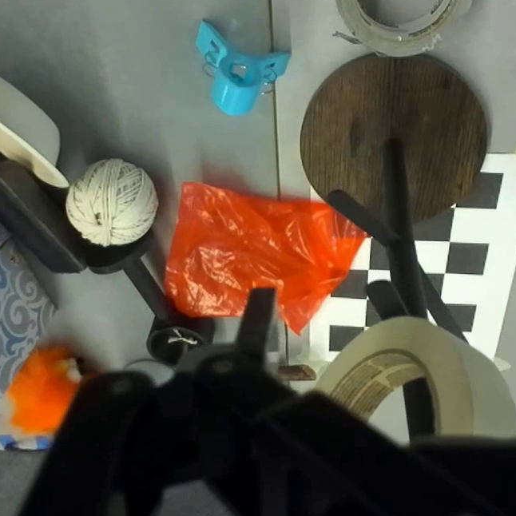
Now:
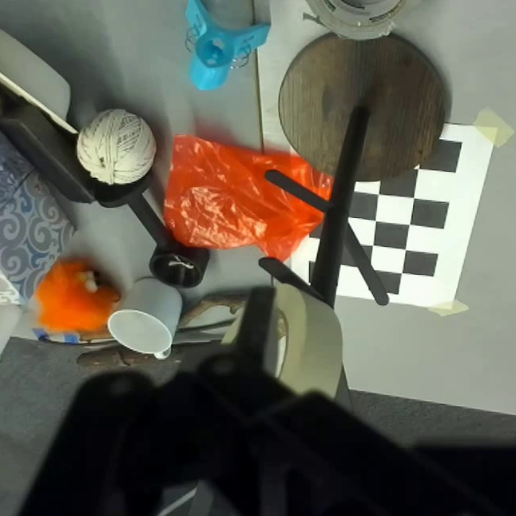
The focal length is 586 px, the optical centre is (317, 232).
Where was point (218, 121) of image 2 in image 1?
[229, 167]
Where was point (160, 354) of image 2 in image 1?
hidden
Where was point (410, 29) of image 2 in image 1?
[446, 48]
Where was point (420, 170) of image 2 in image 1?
[457, 209]
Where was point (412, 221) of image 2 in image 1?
[447, 269]
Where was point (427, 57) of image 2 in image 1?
[465, 79]
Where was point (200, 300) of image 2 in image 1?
hidden
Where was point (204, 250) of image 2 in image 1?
[210, 321]
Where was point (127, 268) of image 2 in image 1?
[116, 352]
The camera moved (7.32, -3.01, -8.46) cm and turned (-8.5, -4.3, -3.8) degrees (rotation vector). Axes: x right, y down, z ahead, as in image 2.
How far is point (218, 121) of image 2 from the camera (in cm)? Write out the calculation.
Match in image 1: (229, 167)
Lens distortion: small
Without the rotation = (229, 167) rotated by (8.5, 4.3, 3.8) degrees = (279, 73)
Disparity in x = 279 - 218 = 61 px
Pixels from centre = 279 - 317 = -38 px
Depth = (focal length * move right - pixels from centre * move ahead) / disparity = (586 * 7.32 - (-38) * (-8.46)) / 61 = (4289.52 - 321.48) / 61 = 3968.04 / 61 = 65.0 cm
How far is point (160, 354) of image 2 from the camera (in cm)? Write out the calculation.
Match in image 1: hidden, so can't triangulate
Estimated depth: about 84.6 cm
